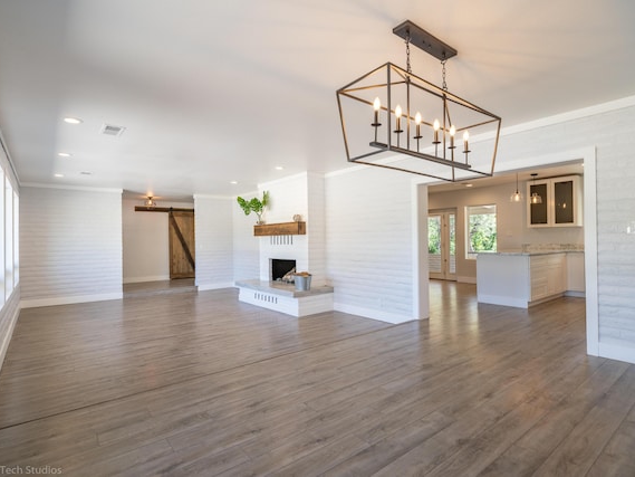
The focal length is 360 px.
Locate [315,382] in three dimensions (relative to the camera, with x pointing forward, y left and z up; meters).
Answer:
(3.17, 0.02, -1.28)

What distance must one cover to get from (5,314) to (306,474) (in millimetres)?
4489

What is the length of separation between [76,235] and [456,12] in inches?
338

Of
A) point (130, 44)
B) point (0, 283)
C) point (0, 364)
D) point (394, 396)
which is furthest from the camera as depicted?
point (0, 283)

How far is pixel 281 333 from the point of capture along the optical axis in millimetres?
4990

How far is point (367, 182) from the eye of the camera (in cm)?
607

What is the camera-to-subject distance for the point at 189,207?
11924 millimetres

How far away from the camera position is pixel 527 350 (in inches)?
156

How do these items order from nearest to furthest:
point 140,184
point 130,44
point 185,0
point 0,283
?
point 185,0
point 130,44
point 0,283
point 140,184

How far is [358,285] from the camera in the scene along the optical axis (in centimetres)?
624

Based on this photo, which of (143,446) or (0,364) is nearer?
(143,446)

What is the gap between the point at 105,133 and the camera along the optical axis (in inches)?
162

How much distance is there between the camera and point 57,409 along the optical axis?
277cm

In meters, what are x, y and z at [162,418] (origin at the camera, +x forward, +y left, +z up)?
(2.58, 1.12, -1.30)

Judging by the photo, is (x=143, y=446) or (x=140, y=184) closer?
(x=143, y=446)

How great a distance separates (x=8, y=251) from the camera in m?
5.10

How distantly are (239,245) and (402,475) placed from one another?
8.64m

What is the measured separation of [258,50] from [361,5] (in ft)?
2.54

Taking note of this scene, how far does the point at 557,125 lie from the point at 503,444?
3276 mm

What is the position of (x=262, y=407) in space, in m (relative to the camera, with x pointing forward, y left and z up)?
(2.73, 0.42, -1.29)

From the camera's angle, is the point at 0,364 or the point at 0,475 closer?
the point at 0,475

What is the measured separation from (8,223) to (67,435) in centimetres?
407

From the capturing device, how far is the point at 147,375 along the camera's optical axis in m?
3.45
